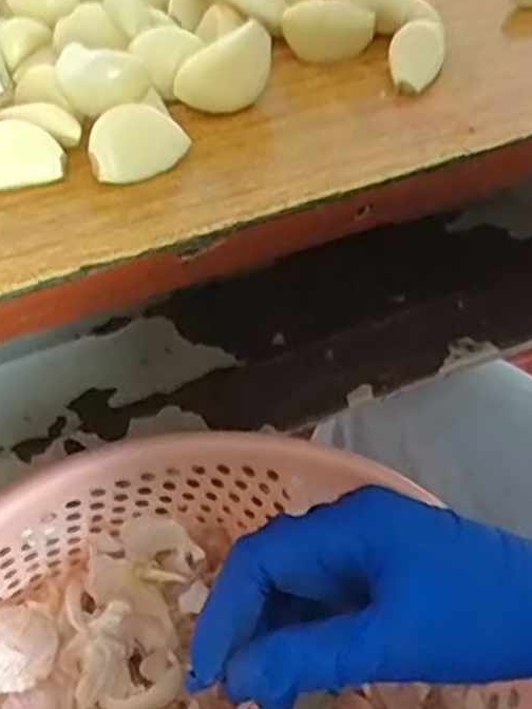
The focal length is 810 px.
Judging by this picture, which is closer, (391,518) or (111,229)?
(111,229)

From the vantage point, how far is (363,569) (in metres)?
0.279

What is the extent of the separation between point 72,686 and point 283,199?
228 millimetres

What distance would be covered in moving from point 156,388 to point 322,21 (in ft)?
0.592

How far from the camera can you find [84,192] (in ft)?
0.707

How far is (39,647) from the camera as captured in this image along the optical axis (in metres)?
0.325

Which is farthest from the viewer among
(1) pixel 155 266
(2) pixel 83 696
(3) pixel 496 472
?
(3) pixel 496 472

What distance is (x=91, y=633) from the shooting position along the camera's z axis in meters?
0.336

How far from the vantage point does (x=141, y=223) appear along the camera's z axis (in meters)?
0.207

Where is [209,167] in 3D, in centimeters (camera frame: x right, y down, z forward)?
(-1.5, -5.1, 22.3)

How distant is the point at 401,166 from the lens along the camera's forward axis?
0.719ft

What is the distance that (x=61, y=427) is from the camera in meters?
0.355

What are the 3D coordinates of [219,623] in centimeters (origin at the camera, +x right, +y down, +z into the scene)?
(-1.6, 9.4, 27.9)

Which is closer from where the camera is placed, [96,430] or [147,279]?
[147,279]

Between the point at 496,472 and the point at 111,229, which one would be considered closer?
the point at 111,229

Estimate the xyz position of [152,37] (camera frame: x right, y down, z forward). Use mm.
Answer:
(-33, -92, 240)

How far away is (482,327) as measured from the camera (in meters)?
0.394

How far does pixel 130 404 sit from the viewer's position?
0.363 m

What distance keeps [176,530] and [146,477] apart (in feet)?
0.116

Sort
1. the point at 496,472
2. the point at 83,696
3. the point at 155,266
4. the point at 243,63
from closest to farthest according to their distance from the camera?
the point at 155,266, the point at 243,63, the point at 83,696, the point at 496,472

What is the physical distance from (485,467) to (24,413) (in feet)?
0.736

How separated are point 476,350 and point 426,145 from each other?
180 mm

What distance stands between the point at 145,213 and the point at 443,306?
22.5 cm
